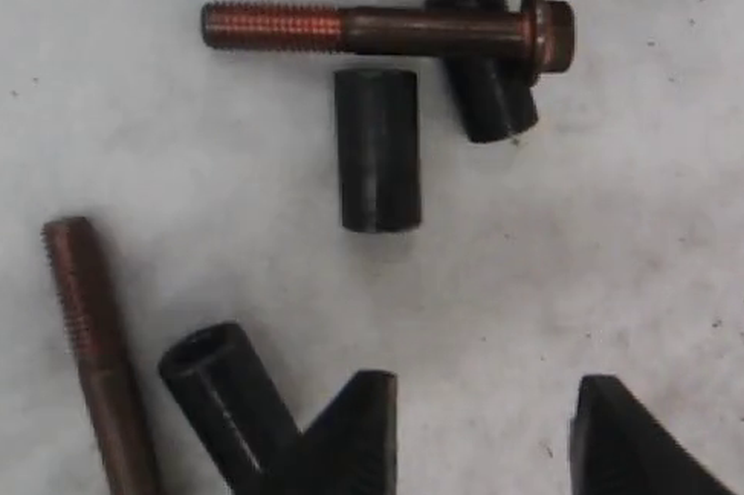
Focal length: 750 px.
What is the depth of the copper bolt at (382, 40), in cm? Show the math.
Physical size ≈ 7.1 cm
Opposite edges: (230, 48), (573, 32)
Size in the image = √((573 - 230)² + (48 - 32)²) = 343 px
Depth = focal length × physical size / size in the image = 750 × 7.1 / 343 = 15.5 cm
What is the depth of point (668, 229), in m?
0.219
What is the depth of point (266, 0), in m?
0.157
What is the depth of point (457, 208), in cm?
18.6
